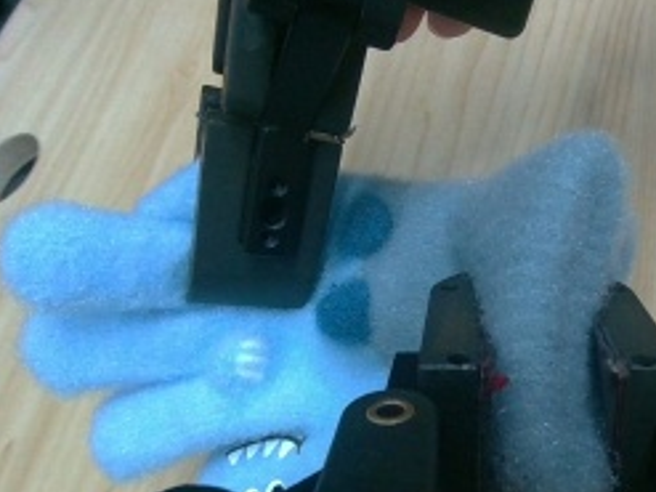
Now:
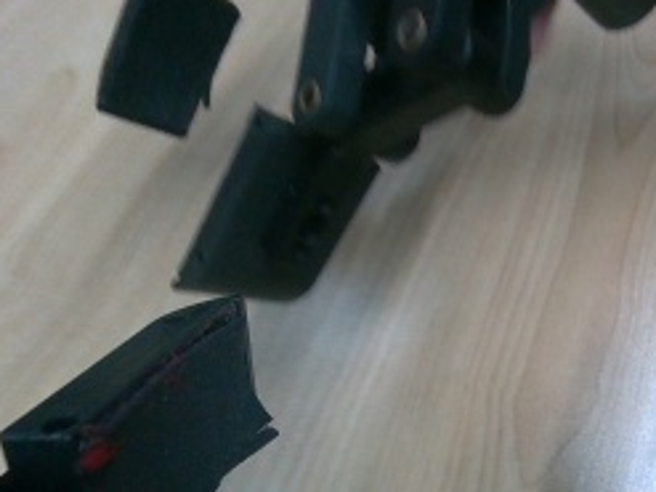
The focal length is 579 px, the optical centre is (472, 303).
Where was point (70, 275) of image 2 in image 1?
hidden
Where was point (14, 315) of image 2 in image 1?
hidden
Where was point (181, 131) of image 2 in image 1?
moved
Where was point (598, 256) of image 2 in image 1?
out of view
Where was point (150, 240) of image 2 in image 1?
hidden
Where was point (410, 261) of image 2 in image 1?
hidden
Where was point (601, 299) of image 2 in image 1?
out of view
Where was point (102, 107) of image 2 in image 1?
moved
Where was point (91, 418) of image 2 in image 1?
on the gripper
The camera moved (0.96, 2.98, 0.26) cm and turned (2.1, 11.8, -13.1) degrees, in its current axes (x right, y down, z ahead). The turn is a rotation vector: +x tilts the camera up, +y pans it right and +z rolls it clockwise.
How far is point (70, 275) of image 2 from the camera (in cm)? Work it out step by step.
Match in image 1: hidden, so can't triangulate
Depth ≈ 18.9 cm
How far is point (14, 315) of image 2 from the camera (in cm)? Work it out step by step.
Match in image 1: hidden, so can't triangulate
Depth ≈ 18.3 cm
